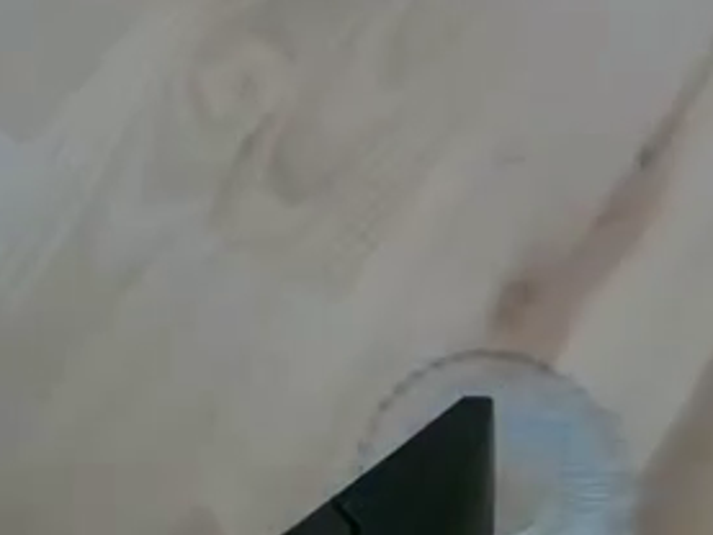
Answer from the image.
Query: What is the depth value of the spot at [137, 510]? Report lengths in centimetres.
Result: Its depth is about 23.1 centimeters.
Query: Compute the depth of the spot at [96, 523] in camera coordinates. Report lengths in centimetres.
Result: Roughly 23.2 centimeters from the viewpoint.
Query: what is distance of the spot at [328, 243] to the camera
Report lengths in centimetres.
Result: Around 23.9 centimeters.
Query: Judge whether the spot at [222, 502] lies more than 9.5 centimeters away from the camera. Write 1 for yes and 0 for no.
Result: 1
Query: Please tell me the depth of the spot at [166, 14] as seen from the camera. Report lengths in centimetres.
Result: It's roughly 25.8 centimeters from the lens.
